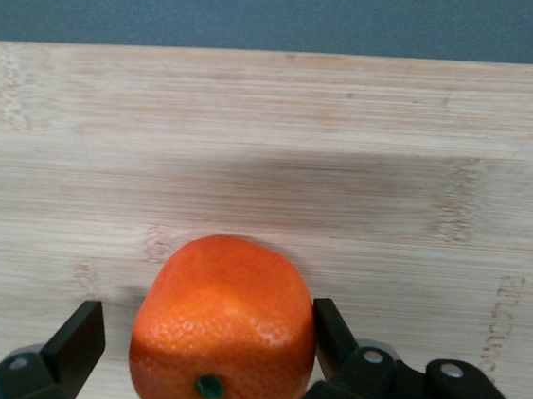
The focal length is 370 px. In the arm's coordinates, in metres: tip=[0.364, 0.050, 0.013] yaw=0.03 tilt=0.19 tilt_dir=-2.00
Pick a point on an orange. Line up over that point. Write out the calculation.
Orange: at (222, 337)
Where the gripper would land: (211, 315)
Error right in the image ≈ 0.011 m
Error up in the image ≈ 0.026 m (measured parallel to the ground, though from here the point appears below the landing spot)
Image right, in the arm's axes = (cos(yaw), sin(yaw)) = (cos(0.03), sin(0.03)) = (1.000, 0.030)
Image up, in the arm's axes = (-sin(yaw), cos(yaw)) = (-0.030, 1.000)
Move = error right × image right + error up × image up = 0.011 × (1.000, 0.030) + 0.026 × (-0.030, 1.000) = (0.010, 0.026) m
New position = tip + move = (0.364, 0.050) + (0.010, 0.026) = (0.374, 0.076) m
Distance to move = √(0.010² + 0.026²) = 0.028 m
Lined up to begin with (within 0.02 m)? 0.028 ≥ 0.02, so no
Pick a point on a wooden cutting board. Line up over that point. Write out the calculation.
Wooden cutting board: at (81, 160)
Where the gripper would land: (211, 315)
Error right in the image ≈ -0.053 m
Error up in the image ≈ 0.074 m
Image right, in the arm's axes = (cos(yaw), sin(yaw)) = (cos(0.03), sin(0.03)) = (1.000, 0.030)
Image up, in the arm's axes = (-sin(yaw), cos(yaw)) = (-0.030, 1.000)
Move = error right × image right + error up × image up = -0.053 × (1.000, 0.030) + 0.074 × (-0.030, 1.000) = (-0.055, 0.072) m
New position = tip + move = (0.364, 0.050) + (-0.055, 0.072) = (0.309, 0.122) m
Distance to move = √((-0.055)² + 0.072²) = 0.091 m
Lined up to begin with (within 0.02 m)? 0.091 ≥ 0.02, so no
